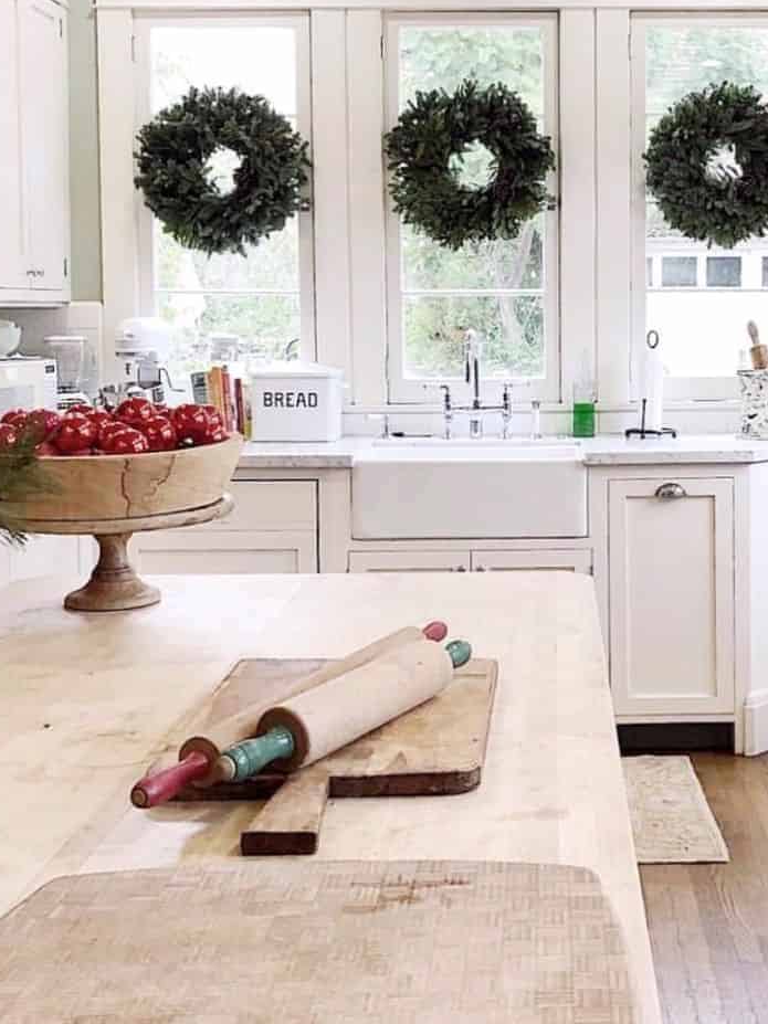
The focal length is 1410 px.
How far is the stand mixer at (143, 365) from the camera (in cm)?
446.1
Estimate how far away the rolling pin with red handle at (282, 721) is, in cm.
123.4
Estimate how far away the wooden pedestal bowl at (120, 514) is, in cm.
188.8
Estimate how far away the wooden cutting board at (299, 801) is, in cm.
129.4
